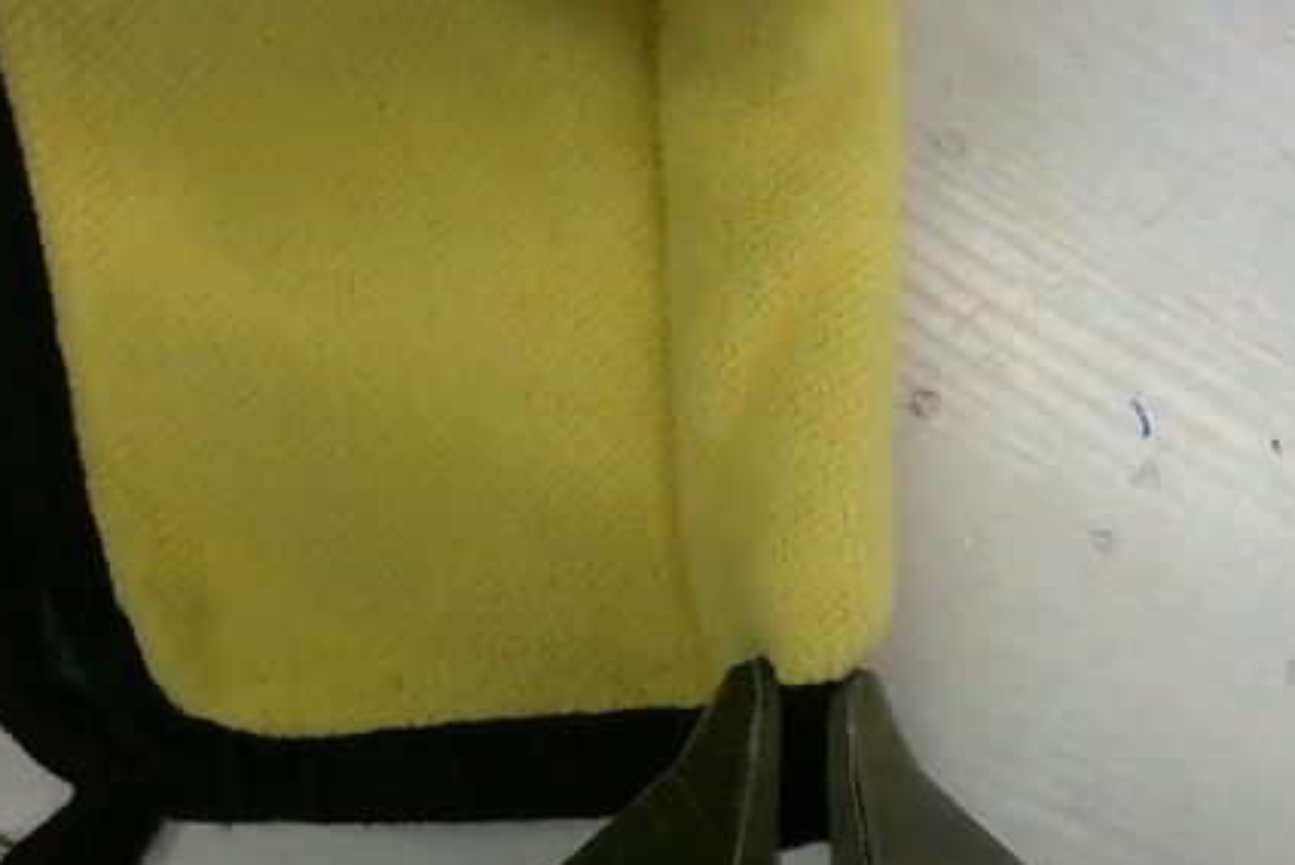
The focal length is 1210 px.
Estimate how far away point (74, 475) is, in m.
0.16
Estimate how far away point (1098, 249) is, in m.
0.17
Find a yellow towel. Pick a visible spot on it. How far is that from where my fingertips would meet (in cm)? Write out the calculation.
Where the fingertips would meet: at (807, 702), depth: about 14.9 cm
Yellow towel: at (459, 132), depth: about 15.4 cm
Ahead = object depth - fingertip depth = 15.4 - 14.9 = 0.5 cm
Right of the fingertips: about -4.5 cm
Down from the fingertips: about -7.2 cm
Distance = sqrt(ahead^2 + right^2 + down^2) = sqrt(0.5^2 + (-4.5)^2 + (-7.2)^2) = 8.5 cm
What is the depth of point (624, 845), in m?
0.09
